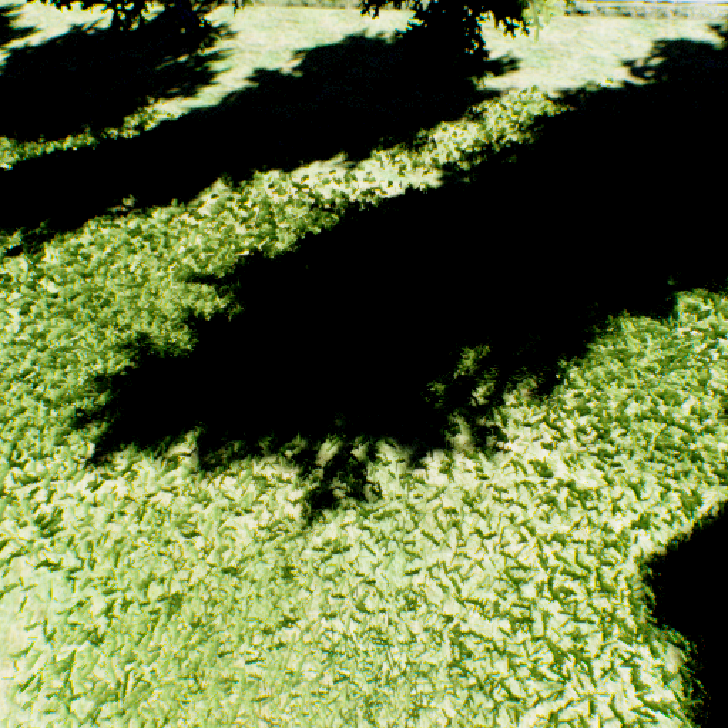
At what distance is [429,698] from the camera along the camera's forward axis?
8.56ft

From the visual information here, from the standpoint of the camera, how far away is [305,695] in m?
2.68

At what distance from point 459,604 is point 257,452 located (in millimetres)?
1836

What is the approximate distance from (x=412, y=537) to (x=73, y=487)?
2652mm

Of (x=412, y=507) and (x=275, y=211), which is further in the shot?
(x=275, y=211)

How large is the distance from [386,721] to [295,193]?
5.34 metres

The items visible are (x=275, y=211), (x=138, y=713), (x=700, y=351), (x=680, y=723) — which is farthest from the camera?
(x=275, y=211)

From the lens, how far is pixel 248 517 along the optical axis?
338cm

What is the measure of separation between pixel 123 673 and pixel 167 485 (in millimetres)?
1187

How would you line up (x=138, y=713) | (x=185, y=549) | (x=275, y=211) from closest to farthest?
(x=138, y=713), (x=185, y=549), (x=275, y=211)

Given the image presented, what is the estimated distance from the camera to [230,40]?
8.96 metres

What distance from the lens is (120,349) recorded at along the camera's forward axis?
4.32 meters

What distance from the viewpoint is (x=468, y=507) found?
328 cm

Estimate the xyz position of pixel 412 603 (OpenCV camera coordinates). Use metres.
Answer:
(0.31, 1.51, 2.94)

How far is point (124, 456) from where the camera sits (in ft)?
12.2

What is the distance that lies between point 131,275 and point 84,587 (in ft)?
10.3

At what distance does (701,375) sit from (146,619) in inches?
175

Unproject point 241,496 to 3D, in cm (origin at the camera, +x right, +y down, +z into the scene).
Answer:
(-92, 99, 345)

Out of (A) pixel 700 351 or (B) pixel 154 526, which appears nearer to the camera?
(B) pixel 154 526

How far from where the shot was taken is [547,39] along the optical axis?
25.2ft

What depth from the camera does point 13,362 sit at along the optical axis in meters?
4.28

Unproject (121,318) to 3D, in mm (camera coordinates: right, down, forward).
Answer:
(-2436, -465, 4573)

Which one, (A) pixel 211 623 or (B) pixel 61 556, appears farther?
(B) pixel 61 556
